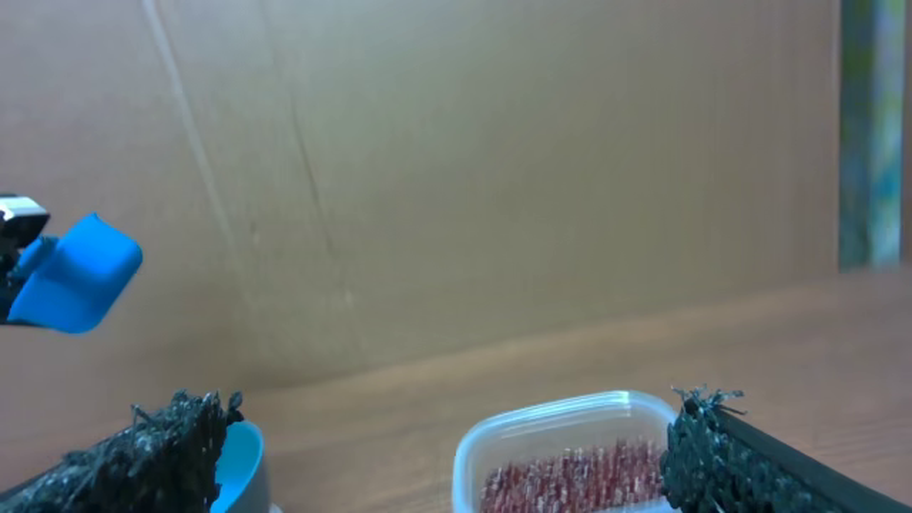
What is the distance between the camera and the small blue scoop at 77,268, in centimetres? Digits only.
33.2
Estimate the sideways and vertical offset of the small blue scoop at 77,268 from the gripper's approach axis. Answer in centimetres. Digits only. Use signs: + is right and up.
(-27.3, -7.6)
